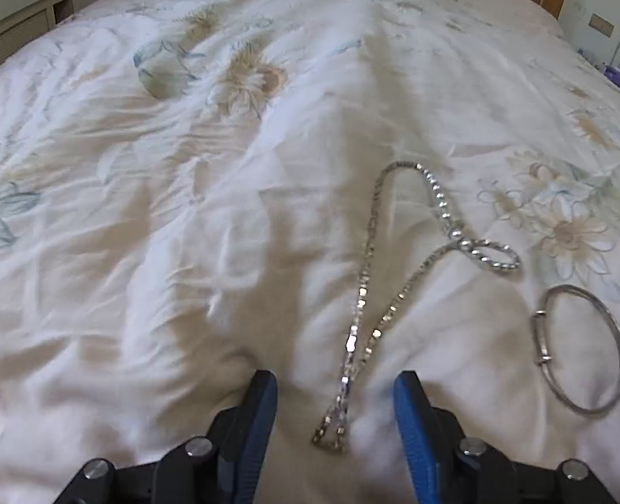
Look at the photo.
Query: Who is nearer to the camera, pixel (152, 328) or pixel (611, 321)? Reply in plain English.
Result: Between pixel (152, 328) and pixel (611, 321), the one that comes first in depth is pixel (152, 328).
Query: Quick check: how far is pixel (481, 158) from pixel (427, 335) in millimeters? Reply in plain English.
Result: Straight-line distance, pixel (481, 158) to pixel (427, 335): 142 millimetres.
Query: What's the 3D distance pixel (209, 273) to pixel (609, 299) in millimeters? Reply in plain English.
Result: Measured point to point, pixel (209, 273) and pixel (609, 299) are 204 millimetres apart.
